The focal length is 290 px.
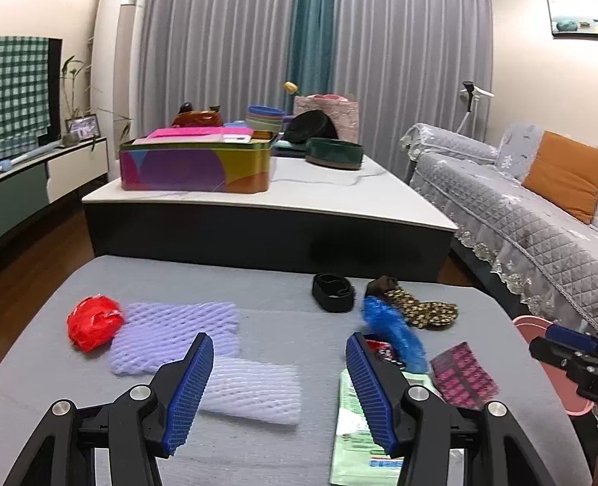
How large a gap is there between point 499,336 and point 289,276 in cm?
32.6

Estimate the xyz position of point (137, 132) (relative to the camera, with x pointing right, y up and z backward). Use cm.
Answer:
(-115.3, 83.0, -171.5)

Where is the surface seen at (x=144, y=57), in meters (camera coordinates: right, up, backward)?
(-1.178, 1.512, -1.653)

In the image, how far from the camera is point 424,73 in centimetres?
183.7

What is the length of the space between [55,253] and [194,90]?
1554 millimetres

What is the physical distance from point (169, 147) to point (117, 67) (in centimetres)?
173.4

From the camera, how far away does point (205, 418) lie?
7.70 inches

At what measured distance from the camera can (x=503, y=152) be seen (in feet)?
5.058

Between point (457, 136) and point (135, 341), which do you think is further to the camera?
point (457, 136)

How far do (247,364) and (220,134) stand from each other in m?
0.353

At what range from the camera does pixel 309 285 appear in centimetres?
38.6

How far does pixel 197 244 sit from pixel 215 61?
2.015 meters

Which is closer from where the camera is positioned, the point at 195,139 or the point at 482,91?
the point at 195,139

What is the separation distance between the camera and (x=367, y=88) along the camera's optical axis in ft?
6.286

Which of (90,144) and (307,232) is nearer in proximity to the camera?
(307,232)

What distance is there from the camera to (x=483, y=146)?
1.612 metres

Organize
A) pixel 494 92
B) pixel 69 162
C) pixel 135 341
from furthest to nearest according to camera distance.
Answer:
pixel 494 92 → pixel 69 162 → pixel 135 341

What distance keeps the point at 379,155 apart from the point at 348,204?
195.5 centimetres

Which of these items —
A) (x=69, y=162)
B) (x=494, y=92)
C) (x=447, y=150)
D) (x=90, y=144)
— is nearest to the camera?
(x=69, y=162)

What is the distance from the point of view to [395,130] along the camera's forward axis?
2.055 metres

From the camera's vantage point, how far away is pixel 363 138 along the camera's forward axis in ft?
6.893

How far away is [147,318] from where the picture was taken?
0.900 ft

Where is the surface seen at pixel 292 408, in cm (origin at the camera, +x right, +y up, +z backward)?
(-0.3, -12.8, -19.5)
